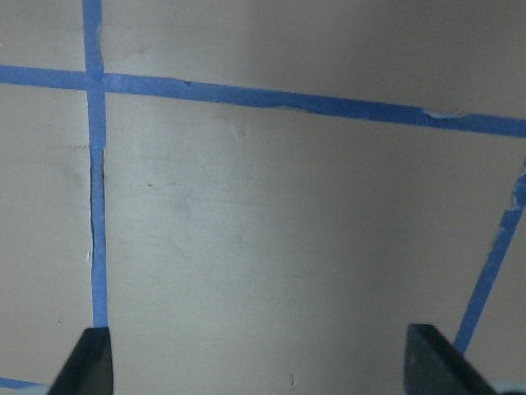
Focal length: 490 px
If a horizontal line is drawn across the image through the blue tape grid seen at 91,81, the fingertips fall below it.
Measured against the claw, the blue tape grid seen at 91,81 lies left.
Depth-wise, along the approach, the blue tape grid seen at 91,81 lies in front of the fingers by 0.126 m.
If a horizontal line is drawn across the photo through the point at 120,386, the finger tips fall above it.
